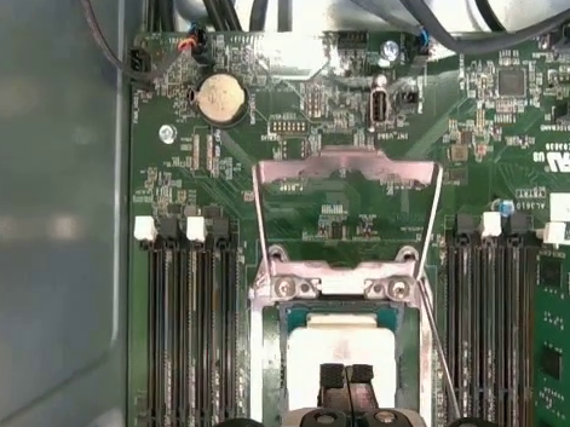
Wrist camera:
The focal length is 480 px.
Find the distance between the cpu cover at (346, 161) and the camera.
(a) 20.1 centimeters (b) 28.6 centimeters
a
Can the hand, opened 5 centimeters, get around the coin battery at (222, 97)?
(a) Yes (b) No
a
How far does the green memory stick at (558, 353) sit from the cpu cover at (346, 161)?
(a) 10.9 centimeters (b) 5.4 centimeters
a
